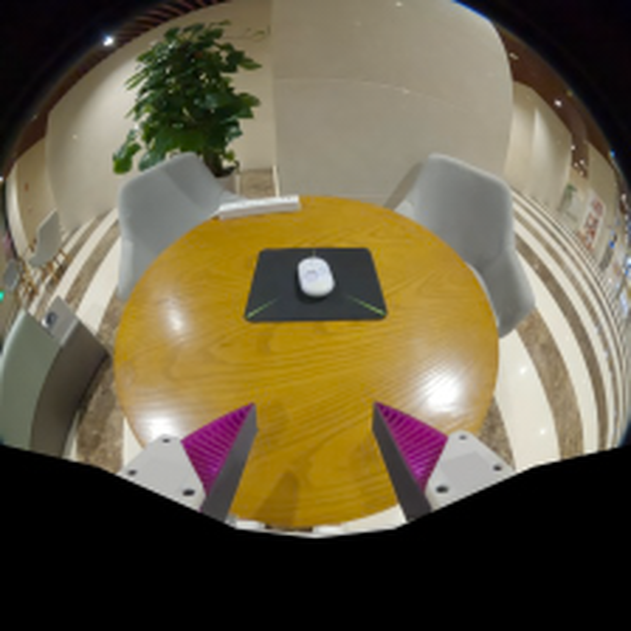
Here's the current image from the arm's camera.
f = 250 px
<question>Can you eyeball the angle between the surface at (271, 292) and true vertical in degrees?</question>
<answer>about 89°</answer>
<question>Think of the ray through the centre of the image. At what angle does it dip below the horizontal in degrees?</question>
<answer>about 52°</answer>
